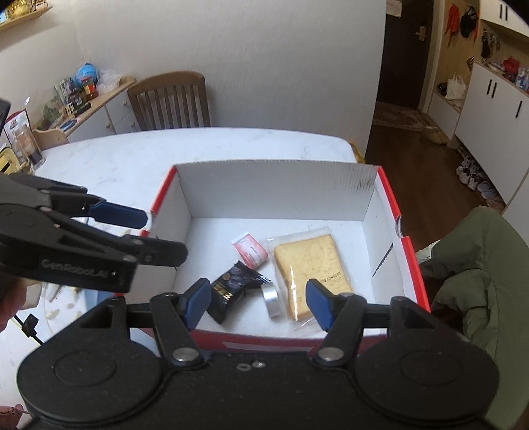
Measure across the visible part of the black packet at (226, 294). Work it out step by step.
Actual size ≈ 7.4 cm
Edge pixels: (207, 311), (254, 270)
Size in pixels = √((254 - 207)² + (311 - 270)²) = 62 px
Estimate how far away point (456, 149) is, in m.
1.784
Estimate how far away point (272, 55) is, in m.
0.938
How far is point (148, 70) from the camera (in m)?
1.010
